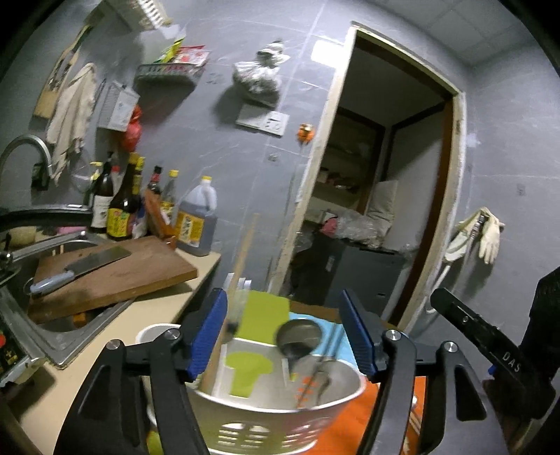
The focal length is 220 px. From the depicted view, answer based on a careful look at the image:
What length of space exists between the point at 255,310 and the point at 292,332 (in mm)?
298

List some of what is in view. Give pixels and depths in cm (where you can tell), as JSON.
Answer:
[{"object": "doorway", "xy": [378, 196], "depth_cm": 172.9}, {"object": "wooden cutting board", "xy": [116, 270], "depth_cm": 33.9}, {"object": "long wooden stick", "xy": [242, 266]}, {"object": "oil jug", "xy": [196, 224], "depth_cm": 63.2}, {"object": "metal ladle", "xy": [301, 338], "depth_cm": 16.6}, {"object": "white slotted utensil holder", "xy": [273, 417], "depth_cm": 10.6}]

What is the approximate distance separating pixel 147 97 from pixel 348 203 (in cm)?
193.0

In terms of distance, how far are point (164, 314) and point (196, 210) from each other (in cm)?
38.9

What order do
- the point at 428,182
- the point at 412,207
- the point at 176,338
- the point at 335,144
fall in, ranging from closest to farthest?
the point at 176,338 < the point at 428,182 < the point at 412,207 < the point at 335,144

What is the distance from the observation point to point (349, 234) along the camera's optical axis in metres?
1.319

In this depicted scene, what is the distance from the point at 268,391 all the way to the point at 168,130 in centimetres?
84.4

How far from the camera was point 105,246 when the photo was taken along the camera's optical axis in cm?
41.8

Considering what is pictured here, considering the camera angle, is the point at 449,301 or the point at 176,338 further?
the point at 449,301

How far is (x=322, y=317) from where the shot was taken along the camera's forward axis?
0.489 meters

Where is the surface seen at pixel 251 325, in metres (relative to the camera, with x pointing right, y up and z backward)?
(-0.057, -0.170, -0.384)

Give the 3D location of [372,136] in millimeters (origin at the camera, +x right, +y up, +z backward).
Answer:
(965, 1055, -1953)

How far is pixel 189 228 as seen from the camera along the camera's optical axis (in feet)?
2.086

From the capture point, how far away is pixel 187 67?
517mm

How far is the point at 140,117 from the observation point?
630mm

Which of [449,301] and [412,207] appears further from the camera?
[412,207]

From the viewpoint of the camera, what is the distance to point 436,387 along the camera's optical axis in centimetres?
5.1

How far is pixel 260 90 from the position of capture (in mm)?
592
